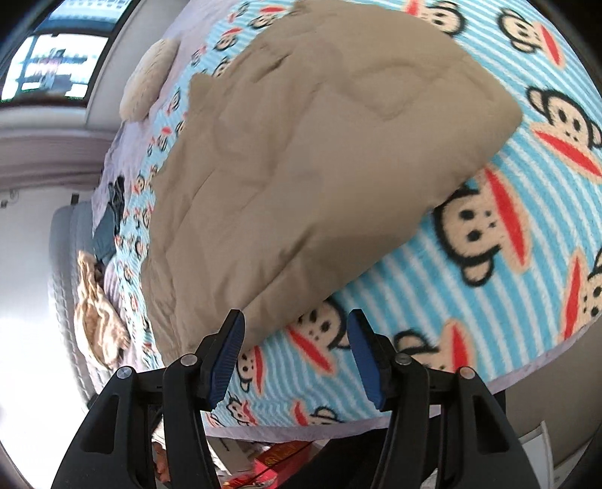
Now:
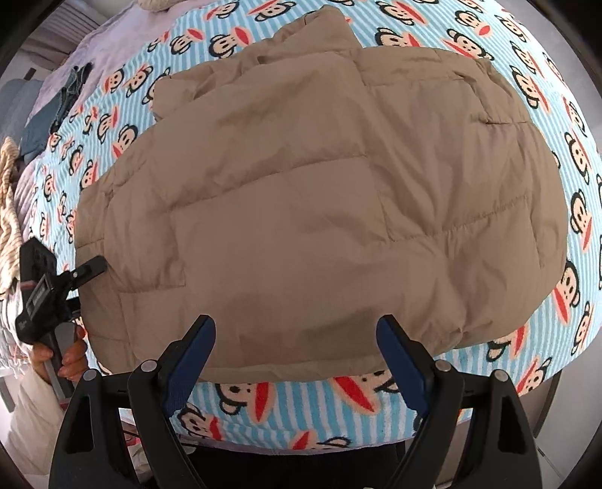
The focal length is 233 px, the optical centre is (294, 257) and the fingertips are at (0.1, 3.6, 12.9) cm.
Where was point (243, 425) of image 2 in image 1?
[257, 402]
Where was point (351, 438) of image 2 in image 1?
[334, 408]
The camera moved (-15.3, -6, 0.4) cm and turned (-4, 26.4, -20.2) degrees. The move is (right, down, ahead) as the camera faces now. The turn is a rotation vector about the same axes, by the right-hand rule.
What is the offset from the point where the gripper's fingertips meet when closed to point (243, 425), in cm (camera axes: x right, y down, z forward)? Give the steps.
In image 1: (257, 402)
Lens distortion: large, but it mostly cancels out here
With the camera's turn undone = (257, 402) rotated by (4, -26.4, 20.2) degrees = (73, 368)
Shift in x = 73 − 243 = -170 px
Pixels from centre = 73 − 294 = -221 px
Depth = (focal length × move right − pixels from centre × move ahead) ÷ shift = (233 × (-15.3) − (-221) × 0.4) ÷ (-170) = (-3564.9 − (-88.4)) ÷ (-170) = -3476.5 ÷ (-170) = 20.4 cm
Right of the camera ≈ -5.7 cm
Down from the camera ≈ 18.7 cm
From the fingertips = (right, down, depth) − fingertips = (-5.7, 18.7, 20.4) − (0.1, 3.6, 12.9) = (-5.8, 15.1, 7.5) cm
Would the fingertips close on that exact spot? no
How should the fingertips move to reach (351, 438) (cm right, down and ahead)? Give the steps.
In image 1: (334, 408)
Lens distortion: too large to triangulate
Depth by eye ≈ 17.6 cm
Right of the camera ≈ 5.7 cm
Down from the camera ≈ 18.2 cm
From the fingertips = (right, down, depth) − fingertips = (5.7, 18.2, 17.6) − (0.1, 3.6, 12.9) = (5.6, 14.6, 4.7) cm
Would the fingertips close on that exact spot? no
